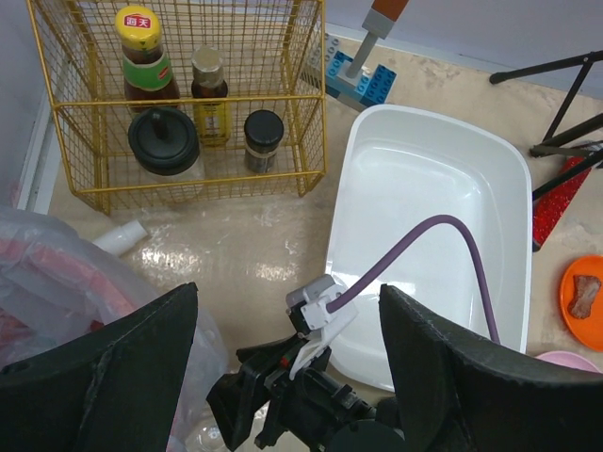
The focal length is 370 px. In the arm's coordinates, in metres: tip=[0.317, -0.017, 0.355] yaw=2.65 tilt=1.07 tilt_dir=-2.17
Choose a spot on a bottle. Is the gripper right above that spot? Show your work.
Bottle: pixel (212, 117)
Going straight down, the gripper lands at: (245, 305)
Gap right in the picture ~ -0.048 m
Gap up in the picture ~ 0.196 m
Picture right, in the arm's axes = (cos(yaw), sin(yaw)) = (cos(2.65), sin(2.65)) = (-0.882, 0.472)
Picture up, in the arm's axes = (-sin(yaw), cos(yaw)) = (-0.472, -0.882)
Move = gap right * picture right + gap up * picture up = -0.048 * (-0.882, 0.472) + 0.196 * (-0.472, -0.882) = (-0.050, -0.196) m
Target = tip + move = (0.317, -0.017) + (-0.050, -0.196) = (0.267, -0.213) m
Length of the move = sqrt((-0.050)**2 + (-0.196)**2) = 0.202 m
Lined up (within 0.02 m)? 0.202 >= 0.02, so no
